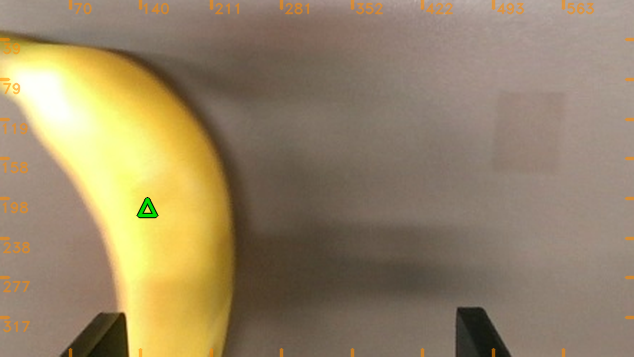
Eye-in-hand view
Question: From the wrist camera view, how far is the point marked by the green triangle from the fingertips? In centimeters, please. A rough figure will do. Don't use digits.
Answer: Six centimetres

